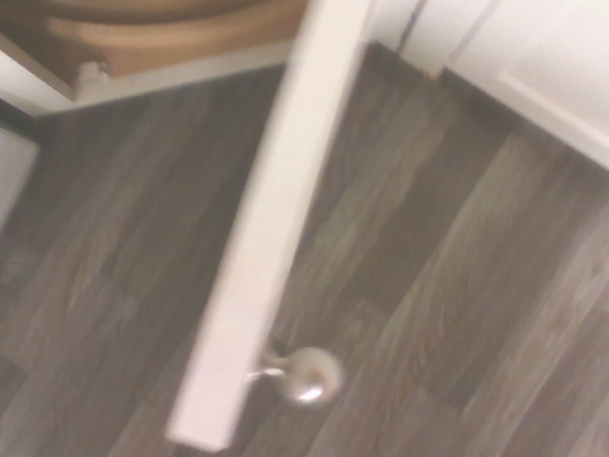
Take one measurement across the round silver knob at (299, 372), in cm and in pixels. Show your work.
Physical size ≈ 2.2 cm
Edges: (284, 399), (314, 347)
Apparent size = √((314 − 284)² + (399 − 347)²) = 60 px
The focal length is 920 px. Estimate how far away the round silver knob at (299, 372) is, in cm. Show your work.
Distance = focal length × physical size / apparent size = 920 × 2.2 / 60 = 33.7 cm
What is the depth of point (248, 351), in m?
0.308
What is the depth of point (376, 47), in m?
1.113
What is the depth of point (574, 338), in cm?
108.1
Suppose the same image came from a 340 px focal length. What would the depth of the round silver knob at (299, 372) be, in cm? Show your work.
Distance = focal length × physical size / apparent size = 340 × 2.2 / 60 = 12.5 cm
